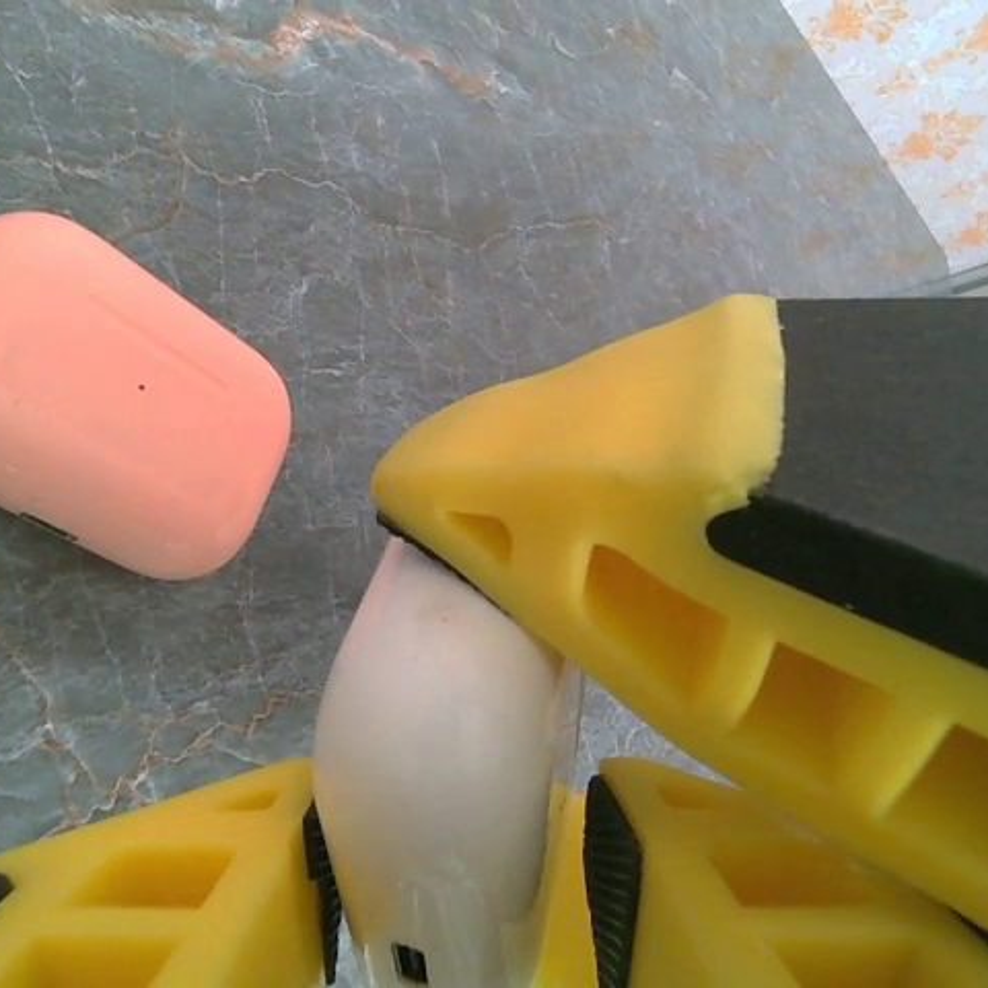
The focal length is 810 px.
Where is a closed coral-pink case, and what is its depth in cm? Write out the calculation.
Position in the image: (83, 392)
Opposite edges: (18, 513), (167, 288)
Size in the image = sqrt((167 - 18)^2 + (513 - 288)^2) = 270 px
Actual size ≈ 4.3 cm
Depth = focal length * actual size / size in the image = 810 * 4.3 / 270 = 12.9 cm
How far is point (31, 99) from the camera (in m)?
0.141
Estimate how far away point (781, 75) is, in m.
0.454
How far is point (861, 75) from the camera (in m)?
0.530
